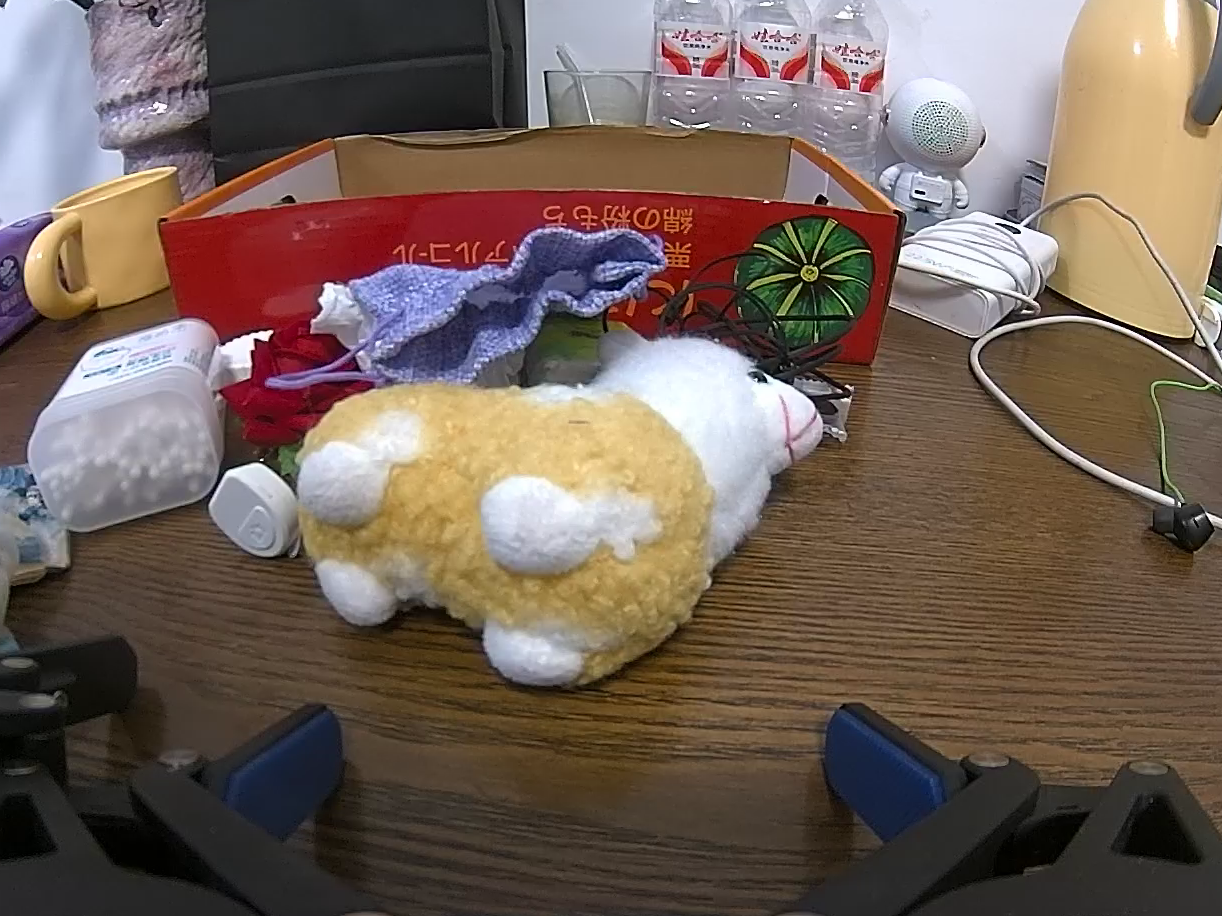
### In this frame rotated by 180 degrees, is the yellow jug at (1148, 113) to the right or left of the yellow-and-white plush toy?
left

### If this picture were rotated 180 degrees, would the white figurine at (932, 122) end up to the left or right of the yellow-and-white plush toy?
left

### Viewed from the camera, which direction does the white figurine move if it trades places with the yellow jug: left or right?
right

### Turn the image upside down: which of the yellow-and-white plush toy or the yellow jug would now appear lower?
the yellow jug

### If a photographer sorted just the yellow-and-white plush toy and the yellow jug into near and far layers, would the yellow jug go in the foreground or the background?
the background

